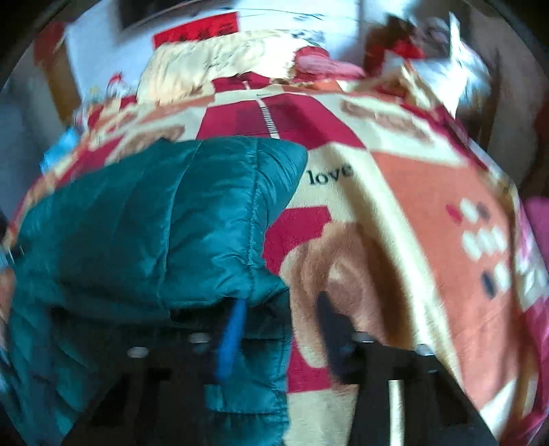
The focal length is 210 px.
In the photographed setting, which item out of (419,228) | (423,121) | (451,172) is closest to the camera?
(419,228)

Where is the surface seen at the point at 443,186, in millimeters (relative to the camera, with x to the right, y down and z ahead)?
(242, -82, 228)

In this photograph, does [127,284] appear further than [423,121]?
No

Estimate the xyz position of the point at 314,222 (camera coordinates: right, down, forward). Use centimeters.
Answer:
(3.6, -1.9, 19.4)

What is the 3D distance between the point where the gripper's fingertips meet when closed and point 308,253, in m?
0.059

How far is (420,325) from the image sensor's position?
4.76 inches

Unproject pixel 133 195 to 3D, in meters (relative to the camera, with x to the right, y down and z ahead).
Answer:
(-0.110, -0.037, 0.134)

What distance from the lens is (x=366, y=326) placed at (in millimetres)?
133

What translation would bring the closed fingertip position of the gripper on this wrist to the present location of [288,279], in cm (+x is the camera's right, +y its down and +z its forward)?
(0.8, -0.8, 3.3)

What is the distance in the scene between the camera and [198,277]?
11.0 cm

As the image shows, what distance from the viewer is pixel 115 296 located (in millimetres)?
107

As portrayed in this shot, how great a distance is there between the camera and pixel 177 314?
11.3 centimetres

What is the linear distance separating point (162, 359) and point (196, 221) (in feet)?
0.276

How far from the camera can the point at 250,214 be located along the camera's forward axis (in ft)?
0.452

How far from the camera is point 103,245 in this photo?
0.113 metres

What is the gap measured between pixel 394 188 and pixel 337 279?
145 mm

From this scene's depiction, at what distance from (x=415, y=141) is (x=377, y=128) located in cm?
8.1

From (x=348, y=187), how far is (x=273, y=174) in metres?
0.095

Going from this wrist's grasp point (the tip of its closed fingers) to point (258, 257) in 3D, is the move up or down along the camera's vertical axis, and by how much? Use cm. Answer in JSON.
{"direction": "up", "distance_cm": 2.7}

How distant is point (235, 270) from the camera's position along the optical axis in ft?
0.388

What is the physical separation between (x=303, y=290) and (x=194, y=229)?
0.090 metres

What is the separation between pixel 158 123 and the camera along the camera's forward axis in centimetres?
42.3

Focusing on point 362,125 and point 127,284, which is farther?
point 362,125

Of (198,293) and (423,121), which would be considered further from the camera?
(423,121)

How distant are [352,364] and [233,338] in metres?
0.051

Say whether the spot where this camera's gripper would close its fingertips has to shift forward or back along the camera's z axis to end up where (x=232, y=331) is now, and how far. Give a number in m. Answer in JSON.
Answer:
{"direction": "back", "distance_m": 0.043}

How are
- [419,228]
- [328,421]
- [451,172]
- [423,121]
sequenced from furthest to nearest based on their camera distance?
[423,121] > [451,172] > [419,228] > [328,421]
